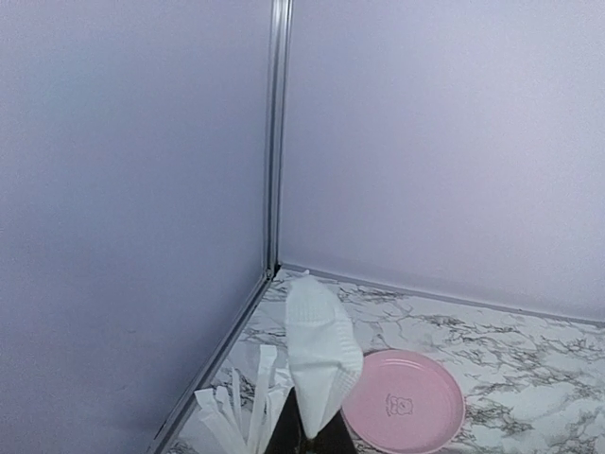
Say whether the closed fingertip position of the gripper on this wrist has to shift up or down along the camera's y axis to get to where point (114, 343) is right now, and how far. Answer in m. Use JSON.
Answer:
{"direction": "down", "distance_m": 0.074}

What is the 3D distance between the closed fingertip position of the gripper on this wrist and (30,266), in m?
0.255

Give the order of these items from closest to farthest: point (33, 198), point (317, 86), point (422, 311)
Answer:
point (33, 198), point (317, 86), point (422, 311)

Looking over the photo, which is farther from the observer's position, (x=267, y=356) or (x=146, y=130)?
(x=146, y=130)

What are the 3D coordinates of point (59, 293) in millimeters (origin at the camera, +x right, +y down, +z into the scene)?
(-229, 55, 229)

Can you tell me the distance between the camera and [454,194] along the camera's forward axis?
60.7 cm

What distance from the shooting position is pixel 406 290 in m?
0.708

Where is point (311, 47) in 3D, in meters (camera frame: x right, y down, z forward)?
(0.006, -0.364, 0.555)

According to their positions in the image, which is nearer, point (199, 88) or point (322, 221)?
point (199, 88)

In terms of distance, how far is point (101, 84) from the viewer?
0.233m

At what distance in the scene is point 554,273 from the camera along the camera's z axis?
0.608 m

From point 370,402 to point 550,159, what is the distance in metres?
0.578

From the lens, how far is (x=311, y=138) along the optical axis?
0.639m

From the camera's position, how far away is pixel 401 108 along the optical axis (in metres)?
0.564

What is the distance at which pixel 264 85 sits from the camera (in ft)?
1.881

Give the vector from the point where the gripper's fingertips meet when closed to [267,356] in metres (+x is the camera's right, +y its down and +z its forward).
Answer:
(-0.035, 0.050, 0.161)

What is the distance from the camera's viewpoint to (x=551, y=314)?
0.631 metres

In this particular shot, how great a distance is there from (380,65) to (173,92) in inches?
15.30

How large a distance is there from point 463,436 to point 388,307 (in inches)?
12.52

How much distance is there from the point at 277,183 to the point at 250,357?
369 millimetres

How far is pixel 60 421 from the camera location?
22.1cm

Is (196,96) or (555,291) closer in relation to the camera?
(196,96)

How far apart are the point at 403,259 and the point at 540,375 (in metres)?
0.401

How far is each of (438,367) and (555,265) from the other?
0.411 metres

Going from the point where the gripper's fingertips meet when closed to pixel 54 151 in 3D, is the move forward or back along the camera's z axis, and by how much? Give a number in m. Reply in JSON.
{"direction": "forward", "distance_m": 0.109}

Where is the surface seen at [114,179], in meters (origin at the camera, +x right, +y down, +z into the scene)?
(-0.197, -0.055, 0.282)

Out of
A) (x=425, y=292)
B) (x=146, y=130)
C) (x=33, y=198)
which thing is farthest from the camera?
(x=425, y=292)
